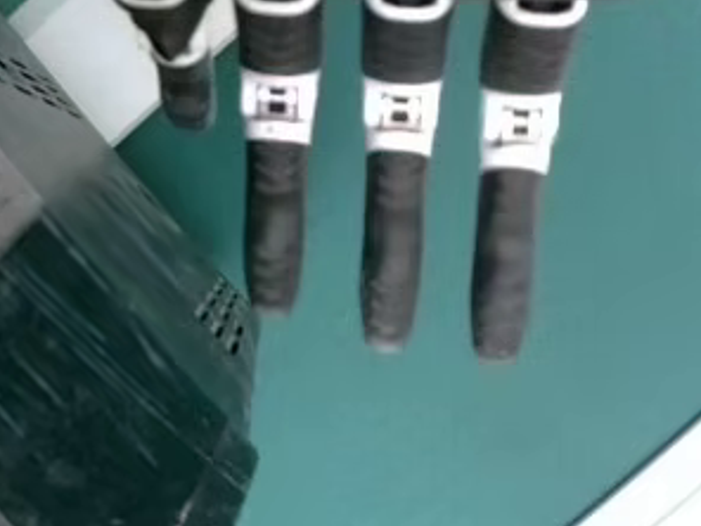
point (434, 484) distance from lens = 682 millimeters
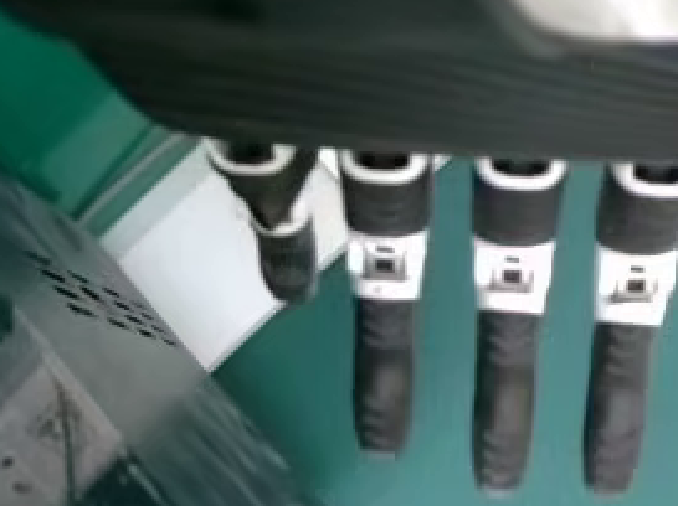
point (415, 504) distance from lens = 647 millimeters
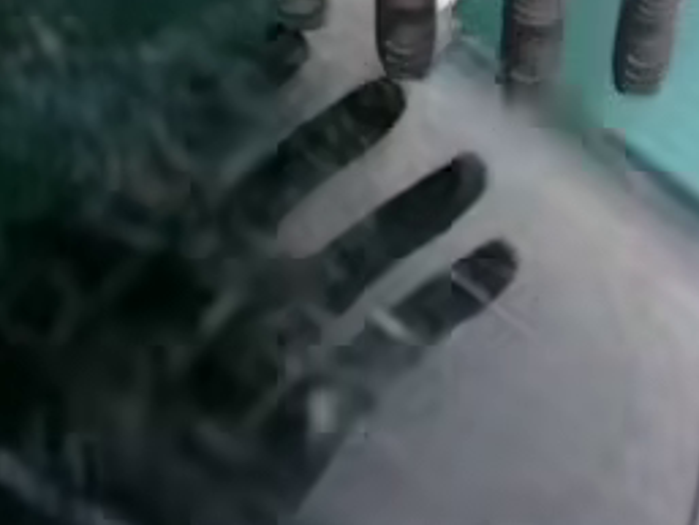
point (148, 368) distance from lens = 129 millimeters
